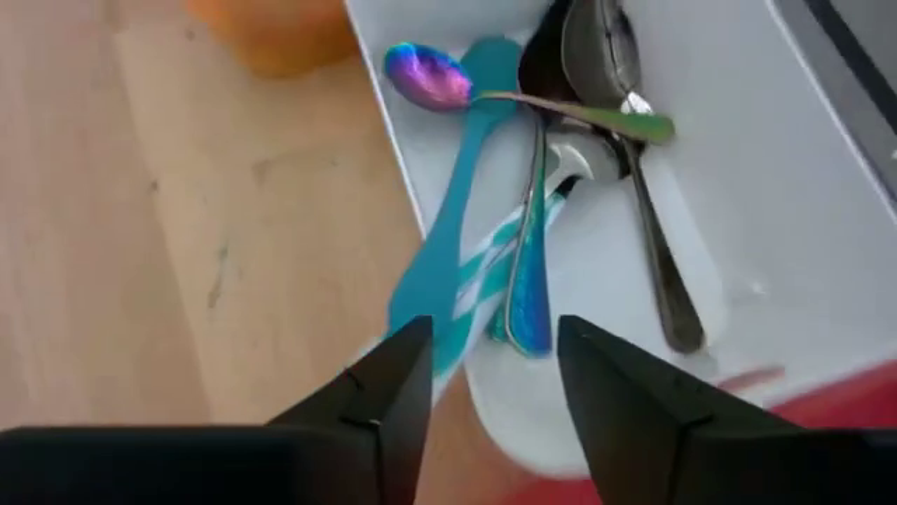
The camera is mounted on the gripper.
Across and up/down, how far is the teal utensil @ x=456, y=240 from where the TCP is pointing? (Unit: centimetres)
left by 0.9 centimetres, then up by 0.8 centimetres
Distance the end effector must still advance to draw level with the teal utensil @ x=456, y=240? (Unit: centimetres)
4.5 centimetres
